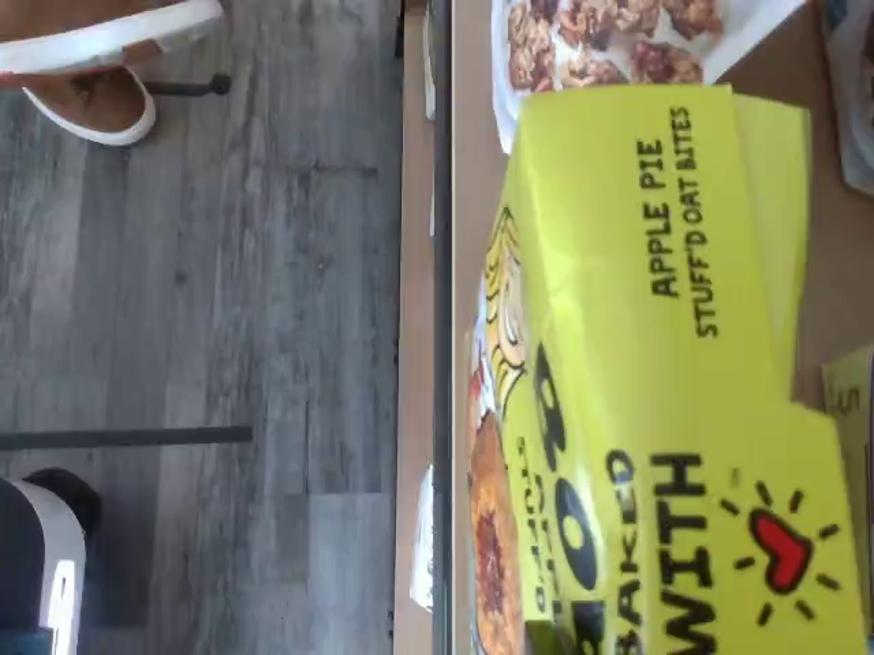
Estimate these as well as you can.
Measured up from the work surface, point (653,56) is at 8.3cm.
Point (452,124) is 0.0cm above the work surface.
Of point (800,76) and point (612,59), point (612,59) is higher.
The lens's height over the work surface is 27.4cm.
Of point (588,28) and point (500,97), point (500,97) is lower.
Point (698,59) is 9.2cm above the work surface.
